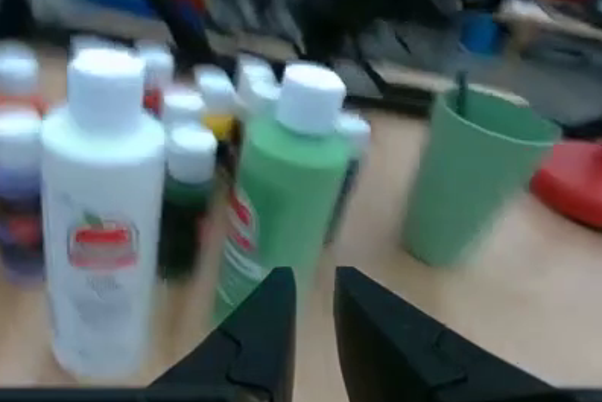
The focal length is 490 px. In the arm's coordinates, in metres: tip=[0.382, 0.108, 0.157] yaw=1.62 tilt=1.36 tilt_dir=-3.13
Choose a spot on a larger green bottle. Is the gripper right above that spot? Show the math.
Larger green bottle: pixel (294, 162)
Where the gripper would land: below the image
Offset right in the image ≈ 0.006 m
Offset up in the image ≈ 0.099 m
Image right, in the arm's axes = (cos(yaw), sin(yaw)) = (cos(1.62), sin(1.62)) = (-0.049, 0.999)
Image up, in the arm's axes = (-sin(yaw), cos(yaw)) = (-0.999, -0.049)
Move = offset right * image right + offset up * image up = 0.006 * (-0.049, 0.999) + 0.099 * (-0.999, -0.049) = (-0.099, 0.001) m
Goal = tip + move = (0.382, 0.108) + (-0.099, 0.001) = (0.283, 0.109) m
Length of the move = sqrt((-0.099)^2 + 0.001^2) = 0.099 m
Lined up (within 0.02 m)? 0.099 >= 0.02, so no
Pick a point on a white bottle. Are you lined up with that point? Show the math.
White bottle: pixel (101, 133)
Where the gripper would land: below the image
Offset right in the image ≈ -0.069 m
Offset up in the image ≈ 0.082 m
Image right, in the arm's axes = (cos(yaw), sin(yaw)) = (cos(1.62), sin(1.62)) = (-0.049, 0.999)
Image up, in the arm's axes = (-sin(yaw), cos(yaw)) = (-0.999, -0.049)
Move = offset right * image right + offset up * image up = -0.069 * (-0.049, 0.999) + 0.082 * (-0.999, -0.049) = (-0.079, -0.073) m
Goal = tip + move = (0.382, 0.108) + (-0.079, -0.073) = (0.303, 0.035) m
Length of the move = sqrt((-0.079)^2 + (-0.073)^2) = 0.108 m
Lined up (within 0.02 m)? 0.108 >= 0.02, so no
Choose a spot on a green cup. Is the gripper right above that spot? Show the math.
Green cup: pixel (485, 151)
Where the gripper would land: below the image
Offset right in the image ≈ 0.141 m
Offset up in the image ≈ 0.200 m
Image right, in the arm's axes = (cos(yaw), sin(yaw)) = (cos(1.62), sin(1.62)) = (-0.049, 0.999)
Image up, in the arm's axes = (-sin(yaw), cos(yaw)) = (-0.999, -0.049)
Move = offset right * image right + offset up * image up = 0.141 * (-0.049, 0.999) + 0.200 * (-0.999, -0.049) = (-0.207, 0.131) m
Goal = tip + move = (0.382, 0.108) + (-0.207, 0.131) = (0.175, 0.239) m
Length of the move = sqrt((-0.207)^2 + 0.131^2) = 0.245 m
Lined up (within 0.02 m)? 0.245 >= 0.02, so no
